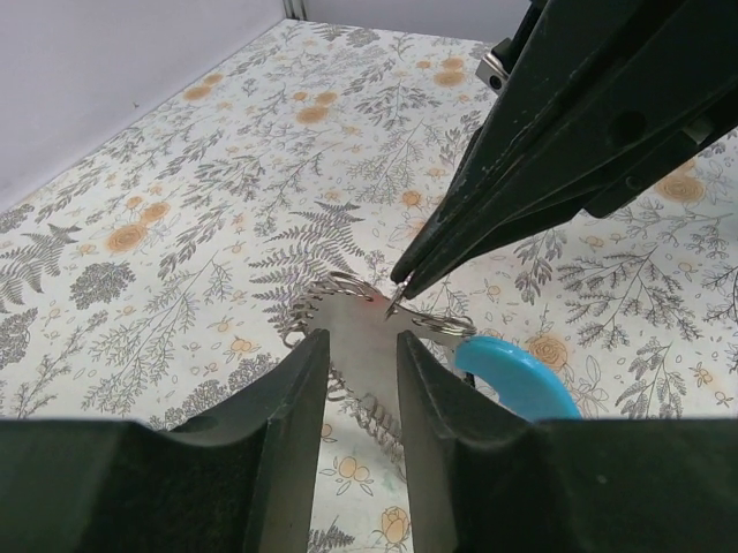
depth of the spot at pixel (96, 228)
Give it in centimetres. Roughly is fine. 47 cm
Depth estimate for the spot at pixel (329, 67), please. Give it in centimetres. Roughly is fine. 64 cm
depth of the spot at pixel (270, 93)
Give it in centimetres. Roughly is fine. 61 cm
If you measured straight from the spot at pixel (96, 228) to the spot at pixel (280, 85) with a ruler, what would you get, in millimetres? 310 mm
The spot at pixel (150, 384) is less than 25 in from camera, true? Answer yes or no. yes
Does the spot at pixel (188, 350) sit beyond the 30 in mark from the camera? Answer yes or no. no
